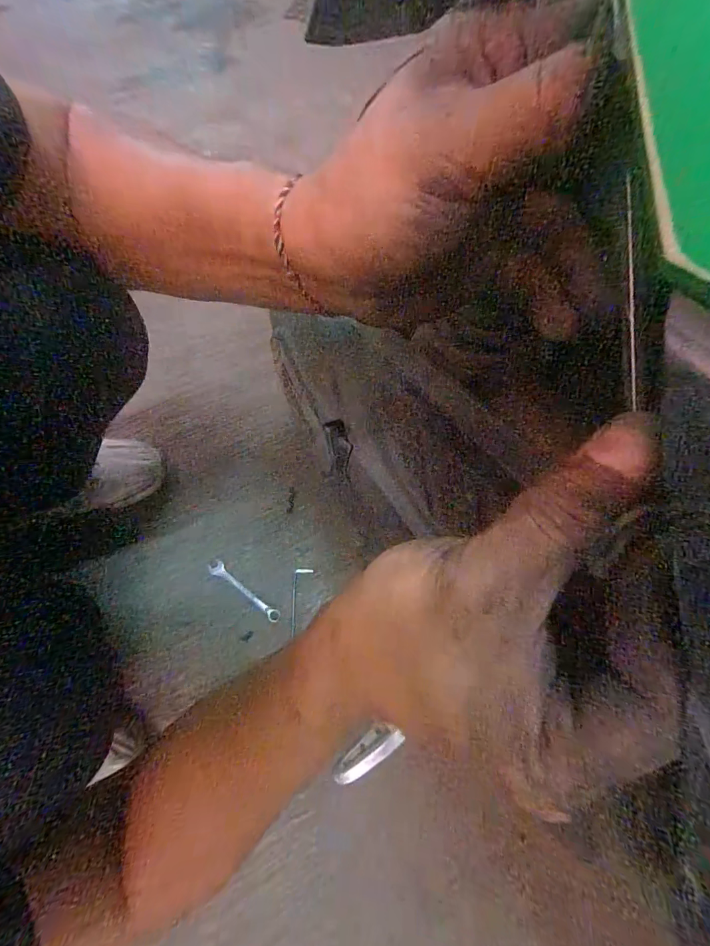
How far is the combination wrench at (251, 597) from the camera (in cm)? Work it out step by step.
Edges: (210, 563), (278, 621)
Physical span parallel to the image plane: about 11.8 cm
Apparent span = sqrt((278 - 210)^2 + (621 - 563)^2) = 89 px
Focal length: about 420 px
Depth = focal length * physical span / apparent span = 420 * 11.8 / 89 = 55.7 cm
